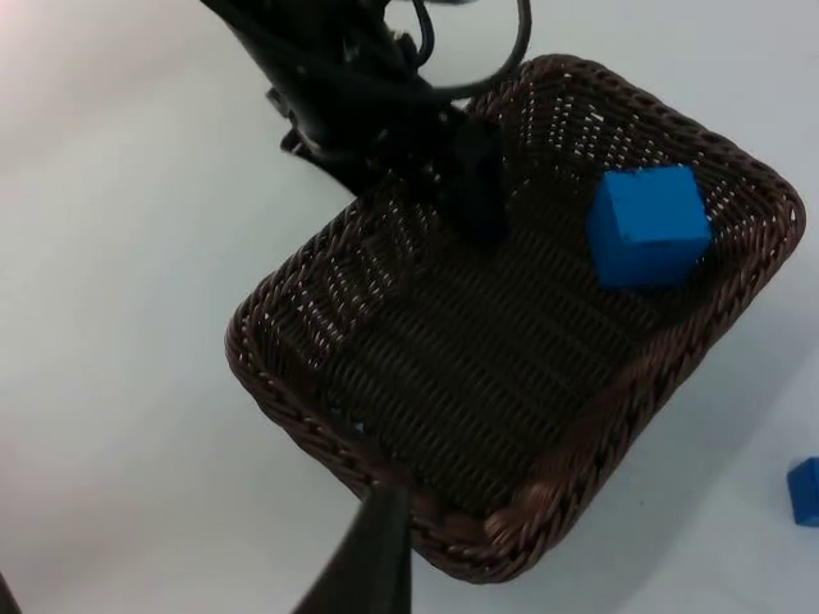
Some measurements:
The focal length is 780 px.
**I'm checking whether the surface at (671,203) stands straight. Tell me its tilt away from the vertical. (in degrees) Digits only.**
88

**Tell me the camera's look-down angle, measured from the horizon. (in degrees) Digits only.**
59

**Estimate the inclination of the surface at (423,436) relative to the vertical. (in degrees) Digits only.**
88

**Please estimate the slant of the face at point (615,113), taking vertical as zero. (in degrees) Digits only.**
19

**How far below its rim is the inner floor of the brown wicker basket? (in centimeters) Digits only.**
5.8

